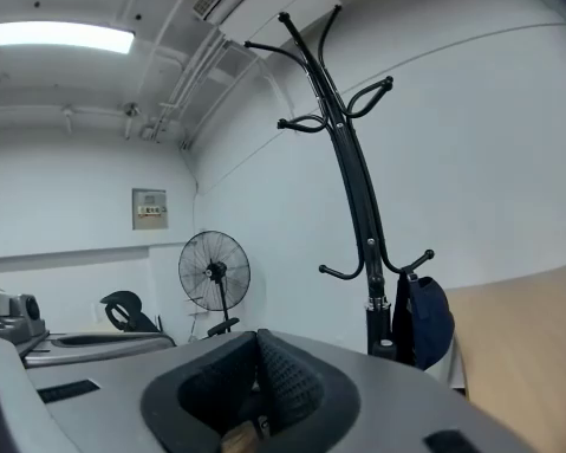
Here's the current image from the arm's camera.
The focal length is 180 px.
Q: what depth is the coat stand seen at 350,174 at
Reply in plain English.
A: Measured from the camera, the coat stand seen at 350,174 is 41 cm away.
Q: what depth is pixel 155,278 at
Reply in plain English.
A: Measured from the camera, pixel 155,278 is 201 cm away.
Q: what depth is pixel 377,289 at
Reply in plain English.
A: Measured from the camera, pixel 377,289 is 36 cm away.
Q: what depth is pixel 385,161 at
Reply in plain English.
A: Measured from the camera, pixel 385,161 is 119 cm away.
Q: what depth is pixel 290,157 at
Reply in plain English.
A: Measured from the camera, pixel 290,157 is 166 cm away.
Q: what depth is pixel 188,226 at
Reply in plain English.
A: Measured from the camera, pixel 188,226 is 253 cm away.
